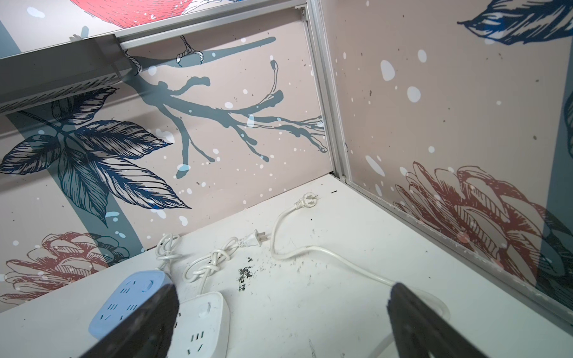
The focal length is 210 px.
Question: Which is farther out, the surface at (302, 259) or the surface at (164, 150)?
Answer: The surface at (164, 150)

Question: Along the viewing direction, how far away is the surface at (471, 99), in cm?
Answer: About 24.9 cm

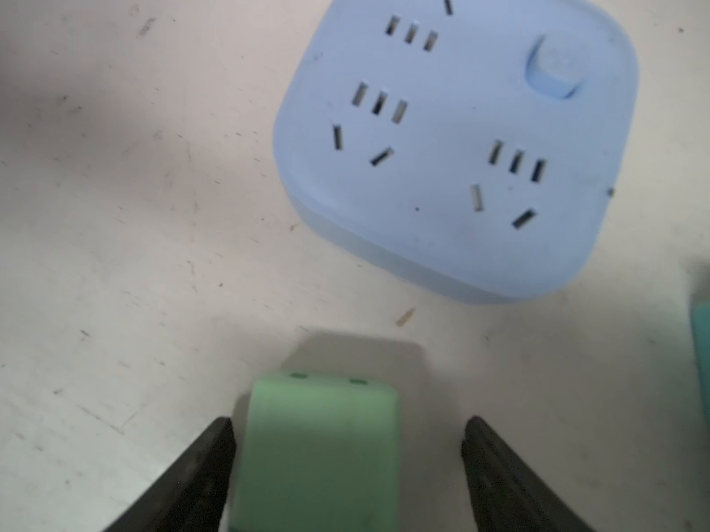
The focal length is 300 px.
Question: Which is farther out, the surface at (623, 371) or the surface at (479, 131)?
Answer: The surface at (623, 371)

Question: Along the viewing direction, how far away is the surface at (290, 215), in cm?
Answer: About 11.2 cm

